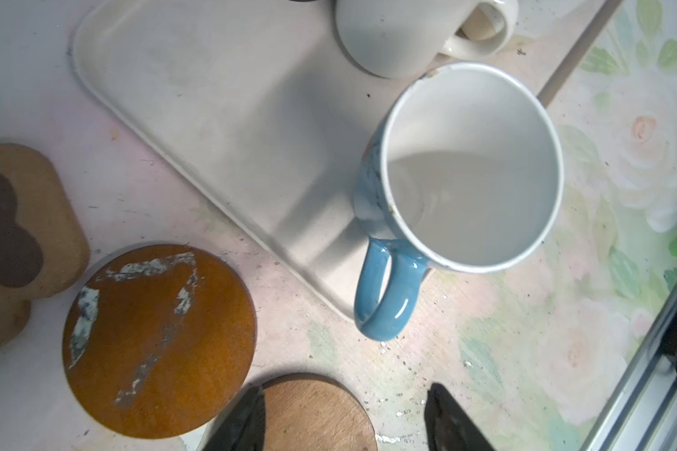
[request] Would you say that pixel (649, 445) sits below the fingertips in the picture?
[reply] yes
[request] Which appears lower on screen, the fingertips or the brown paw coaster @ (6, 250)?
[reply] the fingertips
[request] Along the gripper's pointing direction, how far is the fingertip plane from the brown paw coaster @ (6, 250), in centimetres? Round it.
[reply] 9 cm
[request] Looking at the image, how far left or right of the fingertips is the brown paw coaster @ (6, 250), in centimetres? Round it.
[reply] 20 cm left
